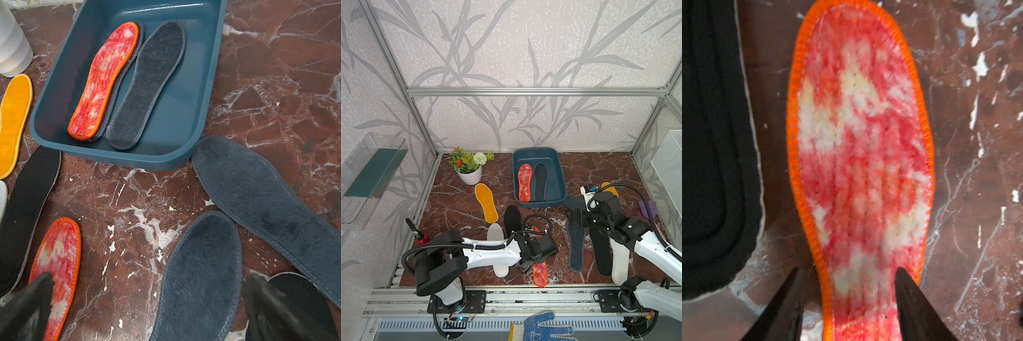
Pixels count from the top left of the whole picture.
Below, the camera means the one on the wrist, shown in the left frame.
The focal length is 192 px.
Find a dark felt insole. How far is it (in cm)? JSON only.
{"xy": [203, 274], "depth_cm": 21.9}
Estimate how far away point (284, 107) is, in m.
0.267
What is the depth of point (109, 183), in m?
0.296
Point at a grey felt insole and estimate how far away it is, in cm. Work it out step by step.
Position in the image: (145, 85)
Edge pixels: (112, 146), (178, 21)
Span in the image = sqrt((178 - 112)**2 + (146 - 21)**2) = 141 px
Actual span ~ 25.4 cm
Depth = focal length * actual span / span in the image = 192 * 25.4 / 141 = 34.6 cm
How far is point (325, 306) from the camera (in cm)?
18.5
